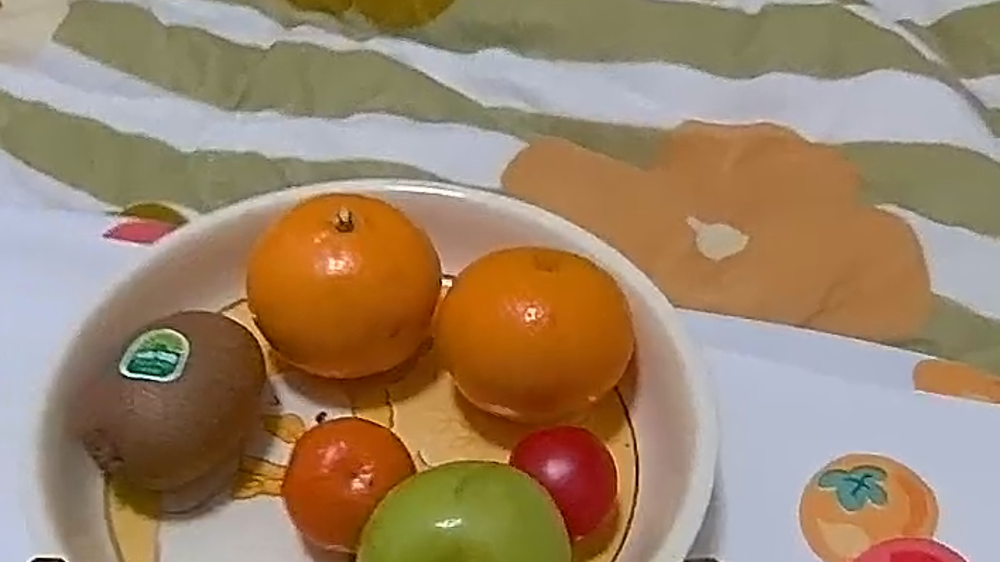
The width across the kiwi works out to 59 millimetres.
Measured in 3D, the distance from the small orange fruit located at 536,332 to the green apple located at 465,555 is 82 millimetres.
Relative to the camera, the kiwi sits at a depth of 291 millimetres.
